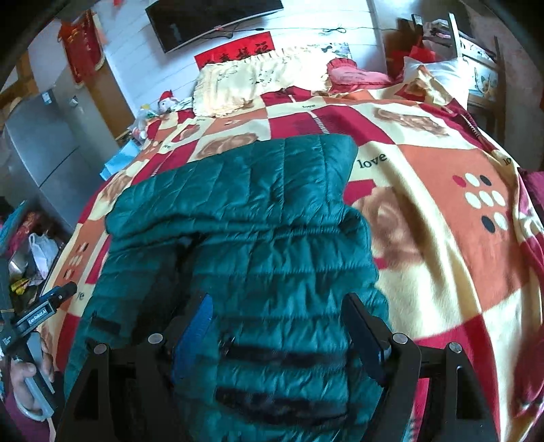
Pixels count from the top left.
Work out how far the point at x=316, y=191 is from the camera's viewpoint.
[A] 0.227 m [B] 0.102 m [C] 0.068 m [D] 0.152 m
[A] 0.227 m

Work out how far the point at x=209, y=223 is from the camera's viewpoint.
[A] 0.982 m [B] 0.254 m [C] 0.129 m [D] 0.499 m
[B] 0.254 m

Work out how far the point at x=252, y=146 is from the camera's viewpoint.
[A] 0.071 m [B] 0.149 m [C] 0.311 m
[C] 0.311 m

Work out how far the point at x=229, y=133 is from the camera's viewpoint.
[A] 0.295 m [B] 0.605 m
[B] 0.605 m

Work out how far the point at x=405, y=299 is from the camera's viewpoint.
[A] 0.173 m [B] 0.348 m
[A] 0.173 m

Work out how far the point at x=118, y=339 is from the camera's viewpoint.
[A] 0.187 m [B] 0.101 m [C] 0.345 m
[A] 0.187 m

